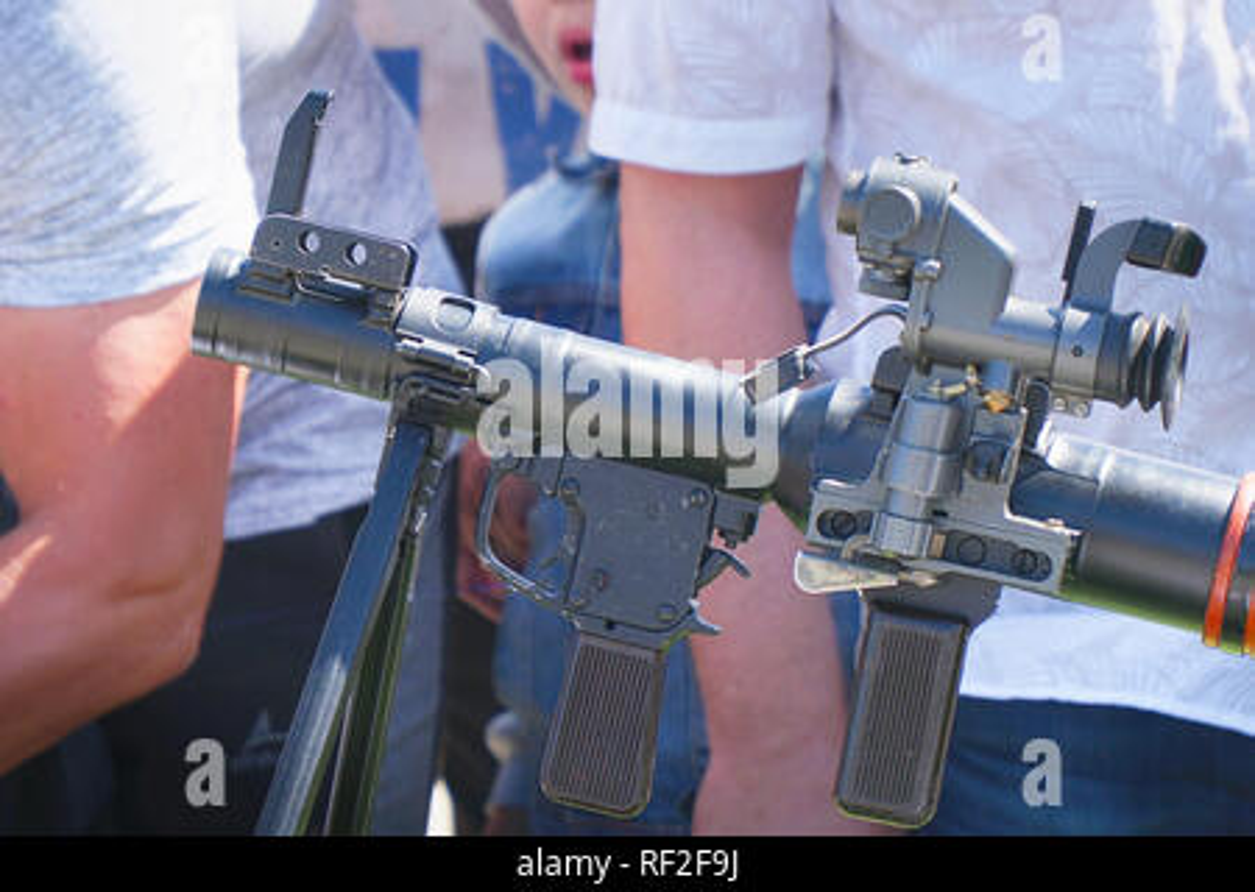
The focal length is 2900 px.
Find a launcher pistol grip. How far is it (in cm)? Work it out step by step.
Pixel: (617, 611)
Opposite edges: (598, 812), (631, 466)
Apparent size = sqrt((631 - 598)**2 + (812 - 466)**2) = 348 px
Actual size ~ 19.7 cm
Distance from the camera = focal length * actual size / apparent size = 2900 * 19.7 / 348 = 164.2 cm
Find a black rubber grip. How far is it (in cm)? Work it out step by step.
Pixel: (902, 717)
Opposite edges: (882, 820), (918, 617)
Apparent size = sqrt((918 - 882)**2 + (820 - 617)**2) = 206 px
Actual size ~ 11.5 cm
Distance from the camera = focal length * actual size / apparent size = 2900 * 11.5 / 206 = 161.9 cm
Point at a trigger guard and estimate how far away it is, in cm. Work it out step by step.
Pixel: (489, 547)
Opposite edges: (489, 466), (542, 606)
Apparent size = sqrt((542 - 489)**2 + (606 - 466)**2) = 150 px
Actual size ~ 8.5 cm
Distance from the camera = focal length * actual size / apparent size = 2900 * 8.5 / 150 = 164.3 cm
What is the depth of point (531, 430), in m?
1.625
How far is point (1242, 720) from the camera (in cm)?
193.6
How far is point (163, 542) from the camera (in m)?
2.075
